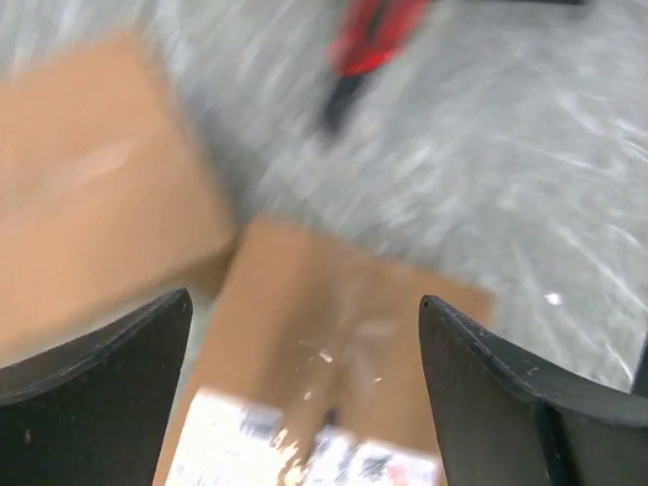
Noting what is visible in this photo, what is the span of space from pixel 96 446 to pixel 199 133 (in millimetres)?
339

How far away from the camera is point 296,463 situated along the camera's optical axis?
0.794 feet

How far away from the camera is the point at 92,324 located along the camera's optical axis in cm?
25.4

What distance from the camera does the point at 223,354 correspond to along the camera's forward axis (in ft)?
0.840

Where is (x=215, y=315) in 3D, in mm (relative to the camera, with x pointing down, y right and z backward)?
(40, -59, -262)

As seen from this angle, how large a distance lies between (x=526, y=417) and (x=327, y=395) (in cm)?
19.1

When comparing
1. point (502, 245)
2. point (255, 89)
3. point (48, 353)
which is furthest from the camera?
point (255, 89)

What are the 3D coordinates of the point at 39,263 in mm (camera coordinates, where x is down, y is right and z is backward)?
(11, -154, -258)

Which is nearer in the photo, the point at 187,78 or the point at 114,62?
the point at 114,62

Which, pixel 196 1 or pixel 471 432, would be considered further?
pixel 196 1

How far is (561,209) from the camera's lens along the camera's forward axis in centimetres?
38.3

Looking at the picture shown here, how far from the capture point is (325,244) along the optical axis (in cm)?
27.3

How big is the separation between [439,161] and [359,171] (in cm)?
6.6

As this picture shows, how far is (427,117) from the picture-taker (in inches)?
15.91

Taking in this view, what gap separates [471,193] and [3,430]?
366mm

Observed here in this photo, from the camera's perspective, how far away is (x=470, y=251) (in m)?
0.372

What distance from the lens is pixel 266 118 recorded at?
402 millimetres

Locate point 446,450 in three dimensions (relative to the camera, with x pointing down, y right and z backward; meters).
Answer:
(0.050, 0.030, -0.115)

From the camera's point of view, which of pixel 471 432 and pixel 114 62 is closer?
pixel 471 432

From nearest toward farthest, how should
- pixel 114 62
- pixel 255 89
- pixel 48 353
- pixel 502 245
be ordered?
pixel 48 353
pixel 114 62
pixel 502 245
pixel 255 89

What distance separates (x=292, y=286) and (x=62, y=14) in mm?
356

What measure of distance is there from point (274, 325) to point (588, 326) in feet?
0.802

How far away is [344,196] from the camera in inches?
15.10
